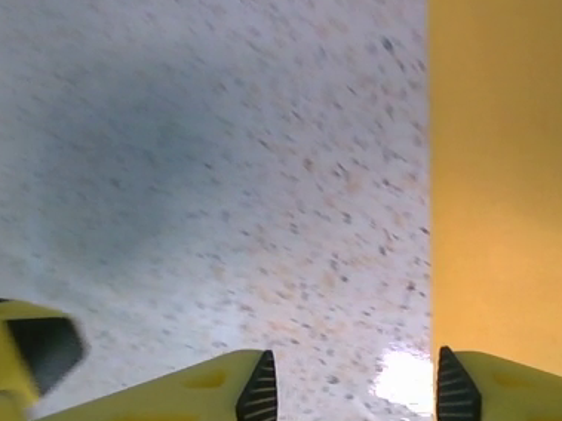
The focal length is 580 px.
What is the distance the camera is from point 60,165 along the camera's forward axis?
316 mm

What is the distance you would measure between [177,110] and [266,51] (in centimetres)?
5.5

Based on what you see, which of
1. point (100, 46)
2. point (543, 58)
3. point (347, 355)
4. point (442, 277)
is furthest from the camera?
point (100, 46)

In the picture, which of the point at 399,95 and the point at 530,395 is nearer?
the point at 530,395

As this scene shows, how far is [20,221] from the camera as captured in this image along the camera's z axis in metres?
0.344

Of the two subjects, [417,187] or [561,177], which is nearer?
[561,177]

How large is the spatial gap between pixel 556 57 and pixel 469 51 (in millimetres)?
27

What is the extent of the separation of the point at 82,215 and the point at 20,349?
0.370 feet

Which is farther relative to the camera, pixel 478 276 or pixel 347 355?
pixel 347 355

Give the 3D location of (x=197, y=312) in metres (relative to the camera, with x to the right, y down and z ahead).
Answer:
(-0.035, 0.043, 0.257)

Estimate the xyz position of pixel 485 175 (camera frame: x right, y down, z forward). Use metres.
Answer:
(0.062, -0.010, 0.170)

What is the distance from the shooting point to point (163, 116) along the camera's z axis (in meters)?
0.261

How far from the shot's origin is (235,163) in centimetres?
23.6

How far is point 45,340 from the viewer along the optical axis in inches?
7.99

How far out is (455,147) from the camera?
0.575 ft

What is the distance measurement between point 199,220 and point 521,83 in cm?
14.4

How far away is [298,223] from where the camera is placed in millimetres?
218

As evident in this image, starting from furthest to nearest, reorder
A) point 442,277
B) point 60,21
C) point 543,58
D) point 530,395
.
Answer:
1. point 60,21
2. point 442,277
3. point 543,58
4. point 530,395

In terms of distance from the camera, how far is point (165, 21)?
25.6 centimetres

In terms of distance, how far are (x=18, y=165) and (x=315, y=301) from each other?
0.693 feet

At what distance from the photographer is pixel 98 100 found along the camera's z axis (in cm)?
29.1

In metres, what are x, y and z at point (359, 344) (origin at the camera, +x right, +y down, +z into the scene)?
(0.028, 0.047, 0.205)

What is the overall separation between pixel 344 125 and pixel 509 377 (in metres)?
0.135
